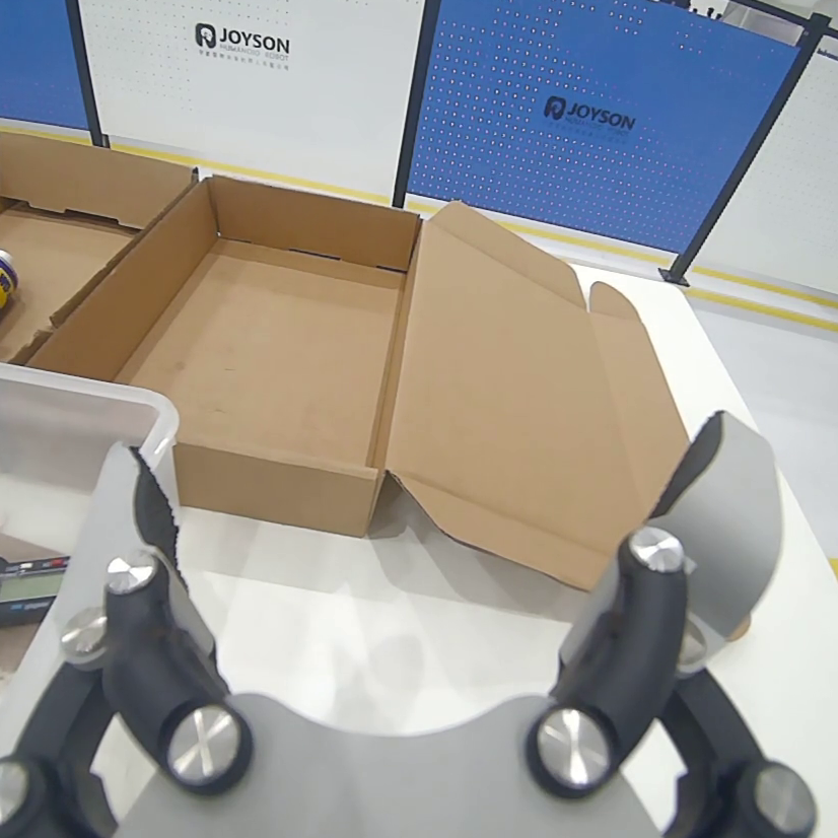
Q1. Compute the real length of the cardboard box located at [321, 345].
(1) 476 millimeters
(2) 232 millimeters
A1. 1

